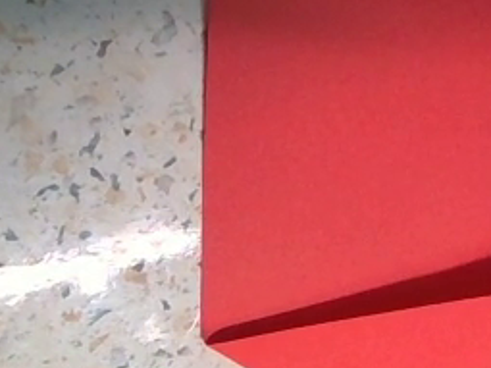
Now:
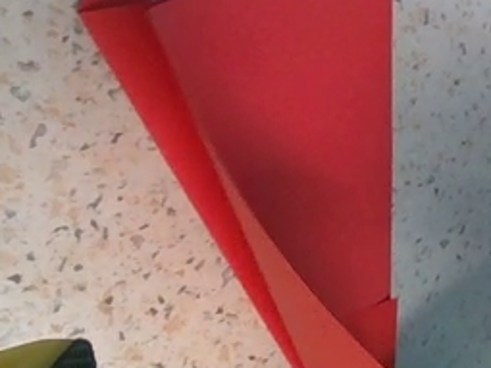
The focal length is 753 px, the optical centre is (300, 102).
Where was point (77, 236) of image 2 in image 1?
[75, 194]
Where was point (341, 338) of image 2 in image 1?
moved
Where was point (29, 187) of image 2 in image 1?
out of view
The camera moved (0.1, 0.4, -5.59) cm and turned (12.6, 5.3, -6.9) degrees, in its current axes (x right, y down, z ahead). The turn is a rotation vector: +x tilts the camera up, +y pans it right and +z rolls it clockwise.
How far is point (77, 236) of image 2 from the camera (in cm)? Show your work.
Match in image 1: (75, 194)
Lens distortion: small
Without the rotation = (75, 194) rotated by (-12.6, -5.3, 6.9) degrees = (-38, 340)
Parallax in x = -38 − 77 = -115 px
Pixels from centre = -38 − 300 = -338 px
Depth = (focal length × move right − pixels from centre × move ahead) / parallax = (753 × 0.1 − (-338) × (-5.59)) / (-115) = (75.3 − 1889.42) / (-115) = -1814.12 / (-115) = 15.8 cm
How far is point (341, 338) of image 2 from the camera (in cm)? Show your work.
Match in image 1: it moved, so can't triangulate
Depth ≈ 19.1 cm
